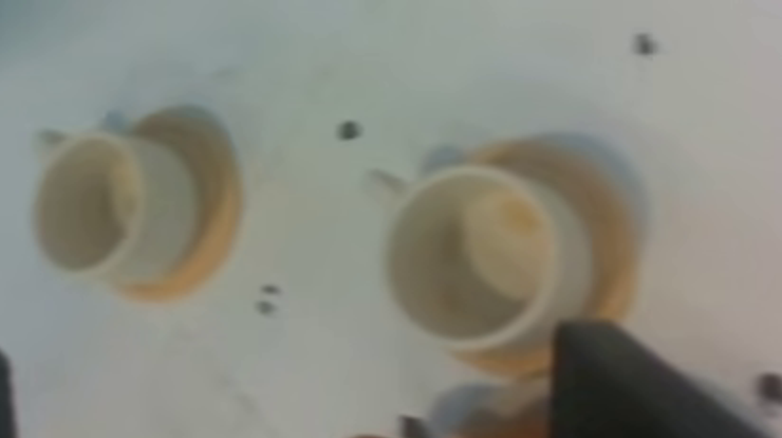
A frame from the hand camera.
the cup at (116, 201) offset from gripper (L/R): left 38 mm
